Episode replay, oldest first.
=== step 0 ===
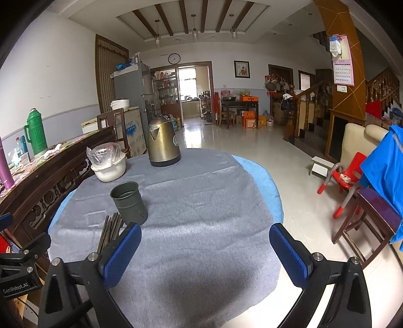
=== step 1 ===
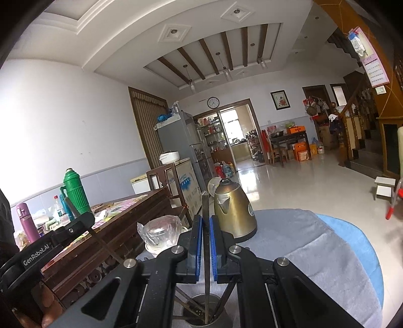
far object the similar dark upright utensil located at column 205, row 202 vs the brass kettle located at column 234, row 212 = the brass kettle
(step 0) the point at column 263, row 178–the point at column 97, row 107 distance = 8.8 feet
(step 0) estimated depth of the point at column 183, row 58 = 11.3 feet
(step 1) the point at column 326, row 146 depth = 11.1 feet
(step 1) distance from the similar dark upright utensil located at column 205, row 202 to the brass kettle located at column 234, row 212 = 1.3 feet
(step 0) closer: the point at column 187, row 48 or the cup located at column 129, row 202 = the cup located at column 129, row 202
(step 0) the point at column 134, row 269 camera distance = 0.9 feet
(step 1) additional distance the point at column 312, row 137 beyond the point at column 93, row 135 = 7.1 feet
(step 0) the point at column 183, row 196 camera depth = 1.6 feet
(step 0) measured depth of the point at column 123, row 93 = 7.8 feet
